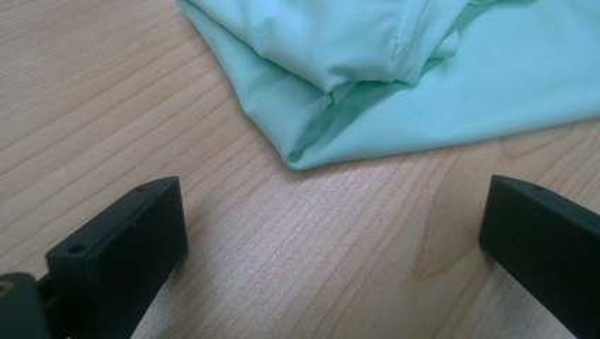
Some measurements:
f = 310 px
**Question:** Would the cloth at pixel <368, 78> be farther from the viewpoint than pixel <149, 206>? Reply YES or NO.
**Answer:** YES.

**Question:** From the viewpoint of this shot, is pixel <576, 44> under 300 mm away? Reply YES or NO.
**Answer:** YES.

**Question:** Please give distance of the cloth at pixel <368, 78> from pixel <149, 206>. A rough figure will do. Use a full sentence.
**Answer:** The straight-line distance between the cloth at pixel <368, 78> and pixel <149, 206> is 74 mm.

